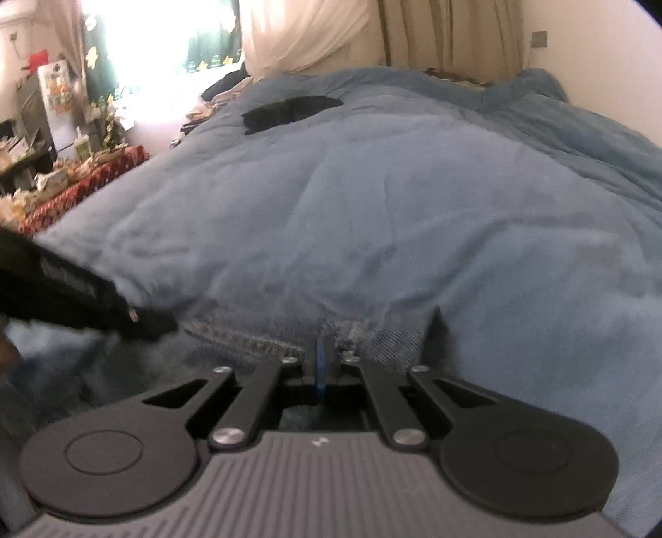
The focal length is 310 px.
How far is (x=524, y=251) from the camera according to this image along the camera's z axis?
0.159 meters

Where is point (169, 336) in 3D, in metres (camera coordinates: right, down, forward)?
(-0.093, 0.037, 0.170)

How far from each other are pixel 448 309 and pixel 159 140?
258.1cm

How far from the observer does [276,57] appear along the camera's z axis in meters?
1.448

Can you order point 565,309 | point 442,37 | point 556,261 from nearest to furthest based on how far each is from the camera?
1. point 565,309
2. point 556,261
3. point 442,37

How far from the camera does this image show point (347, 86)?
3.833 feet

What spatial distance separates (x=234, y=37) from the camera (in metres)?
1.445

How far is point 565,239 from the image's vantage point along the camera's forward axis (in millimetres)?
160

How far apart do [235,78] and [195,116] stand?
0.358 meters

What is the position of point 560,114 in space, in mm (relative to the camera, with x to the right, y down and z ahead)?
(773, -519, 665)

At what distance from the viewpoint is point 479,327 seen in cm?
13.7

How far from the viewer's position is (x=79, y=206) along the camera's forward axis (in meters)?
0.510

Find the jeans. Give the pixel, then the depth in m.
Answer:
(384,335), 0.134 m

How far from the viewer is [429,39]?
1.226 meters

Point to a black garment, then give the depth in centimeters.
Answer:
[290,109], 101.6 centimeters

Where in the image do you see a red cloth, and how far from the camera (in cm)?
[82,181], 105.0 cm

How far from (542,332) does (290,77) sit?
163.9cm

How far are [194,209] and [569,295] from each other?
0.408 metres

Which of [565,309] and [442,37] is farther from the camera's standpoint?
[442,37]

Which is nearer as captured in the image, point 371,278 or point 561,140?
point 371,278
